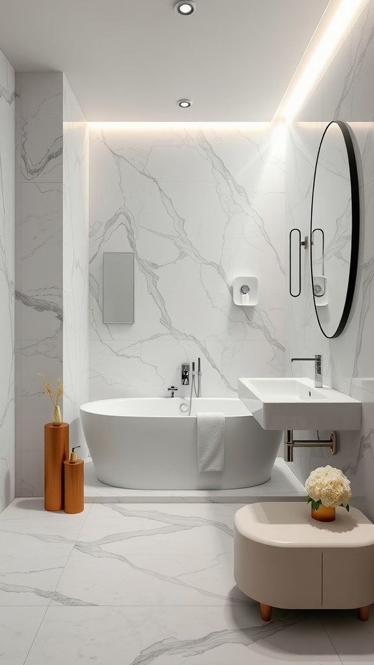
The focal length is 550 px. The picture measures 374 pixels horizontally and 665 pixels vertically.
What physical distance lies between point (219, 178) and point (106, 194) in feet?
3.12

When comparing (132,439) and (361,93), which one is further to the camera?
(132,439)

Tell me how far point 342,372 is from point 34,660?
194 centimetres

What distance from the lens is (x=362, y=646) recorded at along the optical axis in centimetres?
203

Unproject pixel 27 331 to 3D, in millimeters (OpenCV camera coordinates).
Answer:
(-1055, -9, 3661)

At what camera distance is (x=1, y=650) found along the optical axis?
1988 mm

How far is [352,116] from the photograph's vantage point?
2.74m

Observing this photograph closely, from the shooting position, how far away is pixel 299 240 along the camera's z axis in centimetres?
418

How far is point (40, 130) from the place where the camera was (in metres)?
3.64

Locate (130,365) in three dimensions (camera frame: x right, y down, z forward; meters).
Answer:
(-0.47, 0.28, 4.61)

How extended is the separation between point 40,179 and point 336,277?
2021 mm

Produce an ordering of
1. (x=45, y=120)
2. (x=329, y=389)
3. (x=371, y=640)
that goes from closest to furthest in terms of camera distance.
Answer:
(x=371, y=640) → (x=329, y=389) → (x=45, y=120)

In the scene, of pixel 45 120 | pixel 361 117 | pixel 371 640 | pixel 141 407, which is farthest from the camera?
pixel 141 407

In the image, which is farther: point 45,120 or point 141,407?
point 141,407

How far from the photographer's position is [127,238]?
15.1ft

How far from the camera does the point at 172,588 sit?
2452mm

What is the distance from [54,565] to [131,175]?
10.2 feet

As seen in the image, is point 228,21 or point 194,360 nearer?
point 228,21

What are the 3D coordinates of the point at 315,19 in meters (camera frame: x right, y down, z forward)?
(0.71, -1.72, 3.04)

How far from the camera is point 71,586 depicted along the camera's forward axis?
8.07 feet

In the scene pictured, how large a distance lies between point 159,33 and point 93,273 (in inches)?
78.9

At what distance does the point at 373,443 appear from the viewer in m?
2.45

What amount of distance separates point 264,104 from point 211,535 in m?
3.07
